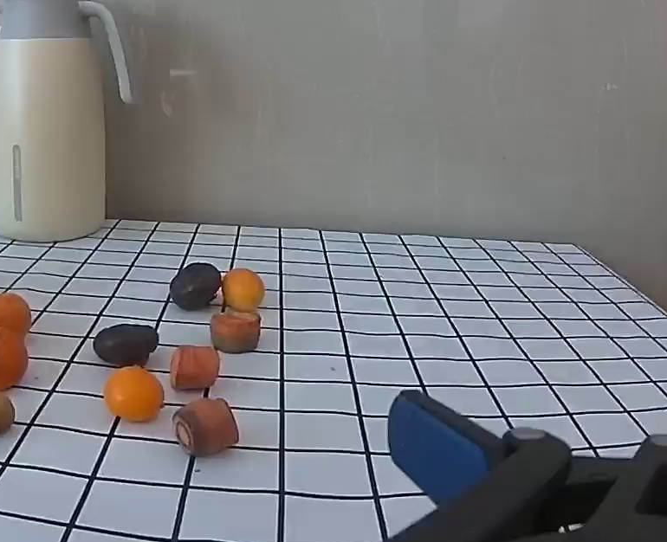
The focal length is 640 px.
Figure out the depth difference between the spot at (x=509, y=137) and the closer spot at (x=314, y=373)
13.6 inches

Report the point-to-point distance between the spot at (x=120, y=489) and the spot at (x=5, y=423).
3.1 inches

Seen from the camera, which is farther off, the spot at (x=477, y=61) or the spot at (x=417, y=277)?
the spot at (x=477, y=61)

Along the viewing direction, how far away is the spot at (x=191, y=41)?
28.1 inches

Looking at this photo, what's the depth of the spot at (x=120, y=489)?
11.5 inches

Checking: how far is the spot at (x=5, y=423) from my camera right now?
12.3 inches

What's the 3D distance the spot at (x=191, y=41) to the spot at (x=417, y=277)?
14.9 inches

